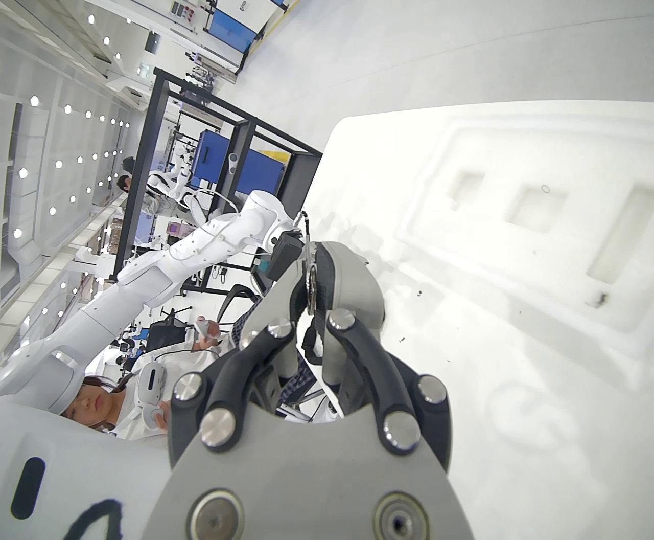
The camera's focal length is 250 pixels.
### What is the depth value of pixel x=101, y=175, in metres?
4.876 m

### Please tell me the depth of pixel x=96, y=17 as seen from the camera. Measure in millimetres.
3269 mm

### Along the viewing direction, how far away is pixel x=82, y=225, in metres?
4.654 m

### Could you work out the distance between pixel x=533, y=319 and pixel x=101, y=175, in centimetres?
688.7 cm

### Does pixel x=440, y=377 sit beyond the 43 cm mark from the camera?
no

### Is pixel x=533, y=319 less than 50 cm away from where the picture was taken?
yes

